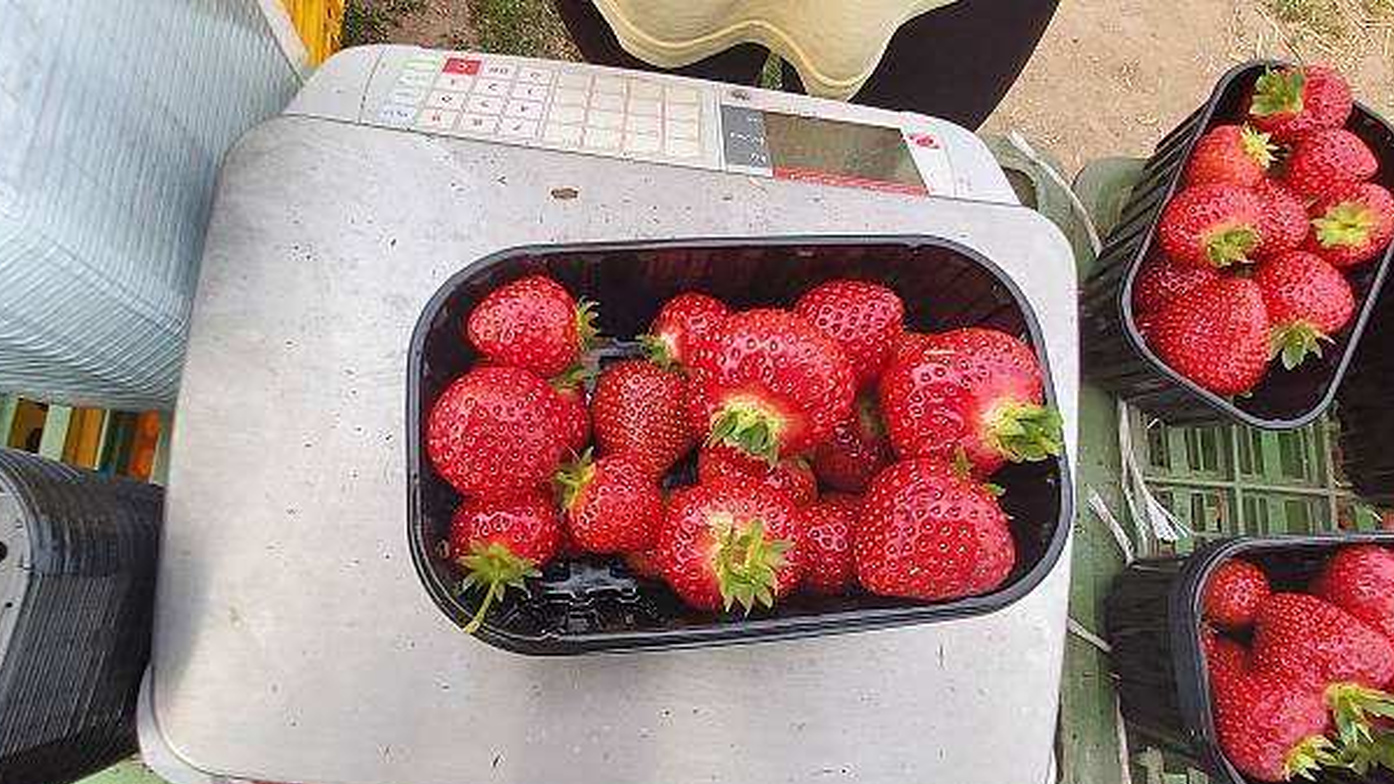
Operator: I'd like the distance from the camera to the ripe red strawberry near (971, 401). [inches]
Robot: 13.4 in
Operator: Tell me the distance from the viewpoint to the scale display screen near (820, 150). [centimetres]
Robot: 51.1 cm
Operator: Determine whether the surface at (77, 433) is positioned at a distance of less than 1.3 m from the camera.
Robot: yep
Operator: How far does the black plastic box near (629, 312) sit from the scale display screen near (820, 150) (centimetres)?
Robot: 15.3 cm
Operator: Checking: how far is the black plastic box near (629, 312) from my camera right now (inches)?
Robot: 15.7 in
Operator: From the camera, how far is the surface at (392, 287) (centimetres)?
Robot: 44.0 cm
